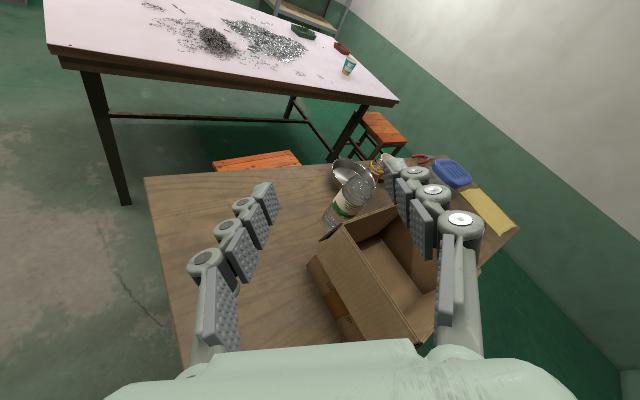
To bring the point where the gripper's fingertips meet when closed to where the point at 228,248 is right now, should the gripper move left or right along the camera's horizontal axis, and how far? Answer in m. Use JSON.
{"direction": "left", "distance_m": 0.047}

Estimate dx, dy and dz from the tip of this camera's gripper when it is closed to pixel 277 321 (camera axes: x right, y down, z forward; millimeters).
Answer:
(-78, 211, 237)

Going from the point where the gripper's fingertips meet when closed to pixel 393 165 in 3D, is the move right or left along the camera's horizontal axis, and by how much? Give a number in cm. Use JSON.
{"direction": "right", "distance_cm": 3.9}

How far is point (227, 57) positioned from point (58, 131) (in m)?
1.10

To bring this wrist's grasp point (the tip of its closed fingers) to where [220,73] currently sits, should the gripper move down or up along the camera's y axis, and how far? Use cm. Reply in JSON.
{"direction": "up", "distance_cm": 45.2}

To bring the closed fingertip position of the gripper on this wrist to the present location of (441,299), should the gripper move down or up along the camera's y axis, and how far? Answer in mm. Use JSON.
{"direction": "down", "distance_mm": 30}

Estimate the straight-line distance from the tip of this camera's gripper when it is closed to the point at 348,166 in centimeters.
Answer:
61.0

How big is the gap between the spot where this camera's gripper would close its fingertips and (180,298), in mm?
337

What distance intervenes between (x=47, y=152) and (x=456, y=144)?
3286mm

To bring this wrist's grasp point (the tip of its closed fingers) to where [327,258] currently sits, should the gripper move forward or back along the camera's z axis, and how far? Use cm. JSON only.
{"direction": "forward", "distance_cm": 23.8}

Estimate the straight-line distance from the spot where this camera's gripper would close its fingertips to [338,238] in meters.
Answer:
0.23

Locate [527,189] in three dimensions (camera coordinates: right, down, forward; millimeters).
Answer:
(2013, -102, 2201)

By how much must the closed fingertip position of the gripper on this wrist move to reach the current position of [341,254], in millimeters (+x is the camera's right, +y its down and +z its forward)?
(29, 91, 216)

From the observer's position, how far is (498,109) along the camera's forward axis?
2.25 metres

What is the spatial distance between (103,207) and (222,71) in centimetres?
88.2

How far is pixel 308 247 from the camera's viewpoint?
19.93 inches

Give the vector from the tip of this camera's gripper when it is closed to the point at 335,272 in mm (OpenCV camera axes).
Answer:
(20, 124, 228)

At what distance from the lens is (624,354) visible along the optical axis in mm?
1927

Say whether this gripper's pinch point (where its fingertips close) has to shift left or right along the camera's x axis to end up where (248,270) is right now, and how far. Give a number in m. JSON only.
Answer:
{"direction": "left", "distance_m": 0.040}

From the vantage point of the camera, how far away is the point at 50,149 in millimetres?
1143
